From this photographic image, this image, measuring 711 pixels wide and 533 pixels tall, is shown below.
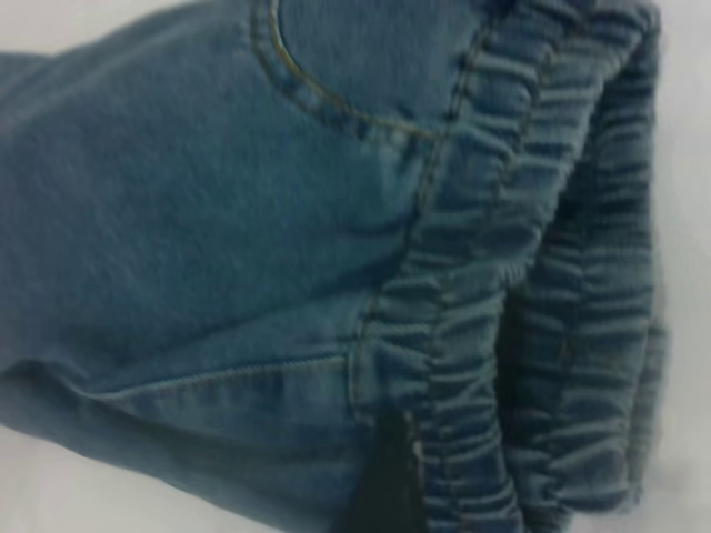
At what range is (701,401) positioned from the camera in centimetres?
20.4

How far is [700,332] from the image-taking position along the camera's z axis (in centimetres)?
20.7

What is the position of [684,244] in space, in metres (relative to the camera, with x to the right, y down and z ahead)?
(0.103, -0.008, 0.209)

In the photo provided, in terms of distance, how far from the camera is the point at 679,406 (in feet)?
0.68

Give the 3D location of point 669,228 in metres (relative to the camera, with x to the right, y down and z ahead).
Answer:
(0.101, -0.014, 0.216)

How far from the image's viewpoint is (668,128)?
0.723 feet

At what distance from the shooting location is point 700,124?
0.21 m

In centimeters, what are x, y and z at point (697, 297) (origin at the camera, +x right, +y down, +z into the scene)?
(10.7, 0.8, 20.9)

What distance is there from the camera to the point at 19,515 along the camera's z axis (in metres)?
0.32

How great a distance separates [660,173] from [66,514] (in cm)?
27.9

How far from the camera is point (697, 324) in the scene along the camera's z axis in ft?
0.68

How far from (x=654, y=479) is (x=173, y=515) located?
0.598 feet

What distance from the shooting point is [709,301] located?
20.5cm

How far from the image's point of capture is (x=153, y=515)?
282mm
